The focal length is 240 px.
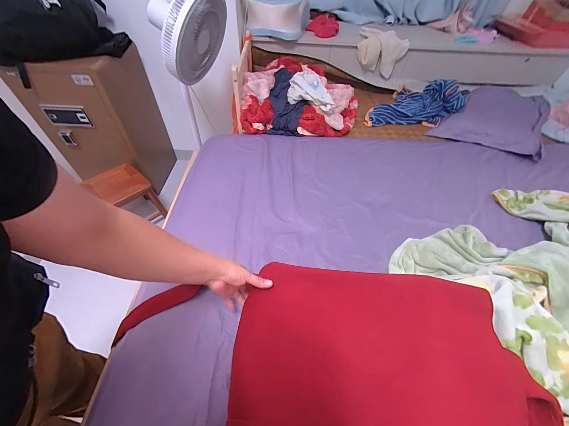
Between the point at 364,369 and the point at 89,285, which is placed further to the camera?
the point at 89,285

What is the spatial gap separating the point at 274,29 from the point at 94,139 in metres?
0.952

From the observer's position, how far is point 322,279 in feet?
1.605

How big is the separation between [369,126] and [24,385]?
125.0 centimetres

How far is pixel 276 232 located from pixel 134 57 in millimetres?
1115

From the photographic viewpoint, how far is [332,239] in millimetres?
701

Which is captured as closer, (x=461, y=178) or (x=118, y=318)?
(x=461, y=178)

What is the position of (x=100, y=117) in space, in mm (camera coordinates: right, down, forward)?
(-794, -413, 1037)

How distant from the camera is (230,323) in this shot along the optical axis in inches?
21.85

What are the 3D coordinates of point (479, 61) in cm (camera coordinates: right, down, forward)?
(95.4, -74.5, 118.1)

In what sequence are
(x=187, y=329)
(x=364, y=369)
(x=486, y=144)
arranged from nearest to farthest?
1. (x=364, y=369)
2. (x=187, y=329)
3. (x=486, y=144)

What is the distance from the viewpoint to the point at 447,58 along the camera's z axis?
117.0 cm

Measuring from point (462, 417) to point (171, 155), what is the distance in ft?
5.998

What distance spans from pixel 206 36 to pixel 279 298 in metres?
0.884

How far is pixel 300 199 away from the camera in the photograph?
796 mm

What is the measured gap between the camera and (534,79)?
1.164 m

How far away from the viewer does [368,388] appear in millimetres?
379

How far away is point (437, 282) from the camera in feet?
1.449

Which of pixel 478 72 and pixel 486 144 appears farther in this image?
pixel 478 72

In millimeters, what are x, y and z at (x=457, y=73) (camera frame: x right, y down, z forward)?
(877, -708, 1218)

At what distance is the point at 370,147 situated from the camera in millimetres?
951

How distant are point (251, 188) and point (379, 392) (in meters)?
0.653

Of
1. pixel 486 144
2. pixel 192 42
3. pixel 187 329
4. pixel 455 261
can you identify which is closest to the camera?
pixel 187 329
